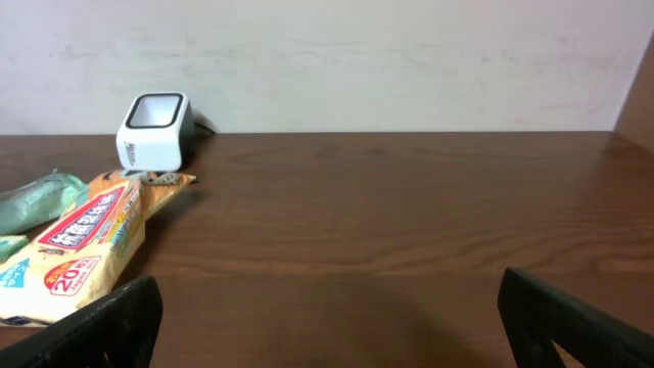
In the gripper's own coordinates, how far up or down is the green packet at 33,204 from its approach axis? Down 10.5 centimetres.
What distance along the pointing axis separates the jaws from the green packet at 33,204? 25.2 centimetres.
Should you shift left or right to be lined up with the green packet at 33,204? Left.
